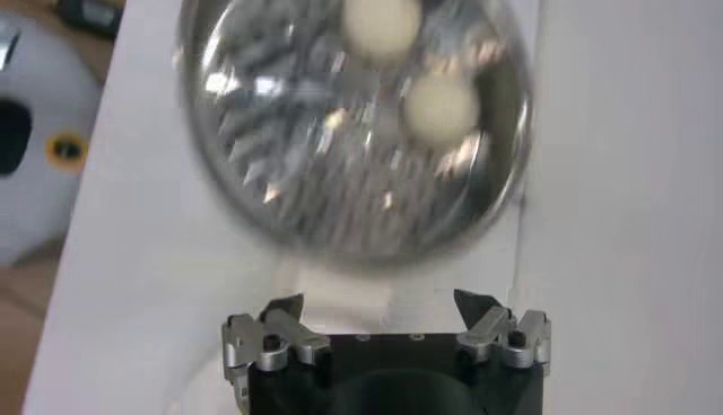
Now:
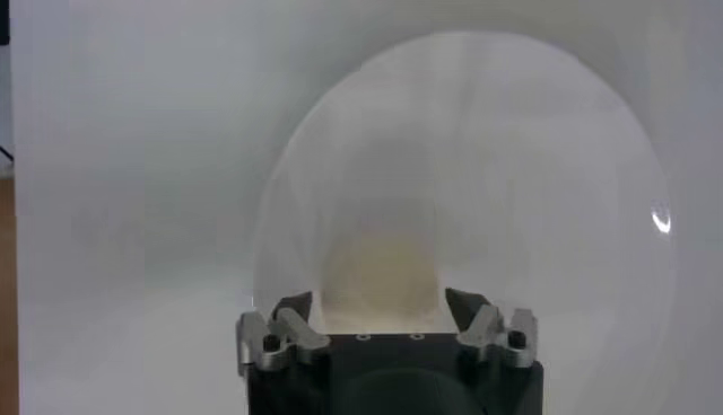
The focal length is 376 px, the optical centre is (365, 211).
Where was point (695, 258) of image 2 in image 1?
out of view
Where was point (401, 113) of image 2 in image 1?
hidden
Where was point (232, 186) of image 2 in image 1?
[154, 389]
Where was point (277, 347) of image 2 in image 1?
on the gripper
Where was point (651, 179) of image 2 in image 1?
hidden
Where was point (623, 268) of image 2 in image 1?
out of view
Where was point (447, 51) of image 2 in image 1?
hidden
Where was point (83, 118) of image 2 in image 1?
[75, 349]
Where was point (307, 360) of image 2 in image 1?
on the gripper
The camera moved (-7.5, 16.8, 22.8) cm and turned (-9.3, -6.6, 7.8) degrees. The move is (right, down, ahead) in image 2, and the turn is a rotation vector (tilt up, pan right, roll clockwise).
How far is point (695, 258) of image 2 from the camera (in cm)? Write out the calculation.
Match in image 1: out of view, so can't triangulate
Estimated depth ≈ 32.9 cm
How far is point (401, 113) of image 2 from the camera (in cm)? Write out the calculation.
Match in image 1: hidden, so can't triangulate
Estimated depth ≈ 24.5 cm
